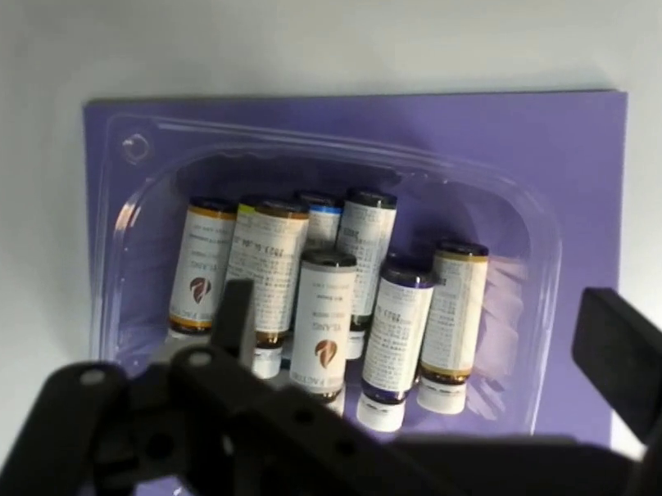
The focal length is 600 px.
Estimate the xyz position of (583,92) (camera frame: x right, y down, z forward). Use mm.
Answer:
(115, -72, 279)

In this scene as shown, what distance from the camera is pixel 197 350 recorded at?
117 mm

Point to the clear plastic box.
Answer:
[543,308]

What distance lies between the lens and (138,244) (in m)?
0.301

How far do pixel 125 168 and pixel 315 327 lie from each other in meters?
0.128

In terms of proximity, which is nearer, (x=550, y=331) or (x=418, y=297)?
(x=418, y=297)

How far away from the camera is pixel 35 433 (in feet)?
0.302

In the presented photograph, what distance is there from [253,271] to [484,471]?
0.178m

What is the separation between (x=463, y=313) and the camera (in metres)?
0.273

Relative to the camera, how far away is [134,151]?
0.969 feet

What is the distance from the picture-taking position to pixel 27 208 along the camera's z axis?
0.303m

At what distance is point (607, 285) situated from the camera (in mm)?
288

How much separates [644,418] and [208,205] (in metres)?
0.200

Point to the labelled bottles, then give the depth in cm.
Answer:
(323,323), 25.5 cm

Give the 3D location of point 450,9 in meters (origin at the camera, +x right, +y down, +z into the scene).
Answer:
(0.055, -0.111, 0.279)

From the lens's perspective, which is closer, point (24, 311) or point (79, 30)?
point (79, 30)

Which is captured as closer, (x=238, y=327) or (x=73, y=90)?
(x=238, y=327)

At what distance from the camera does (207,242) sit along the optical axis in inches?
10.85

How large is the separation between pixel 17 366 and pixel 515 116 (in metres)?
0.284
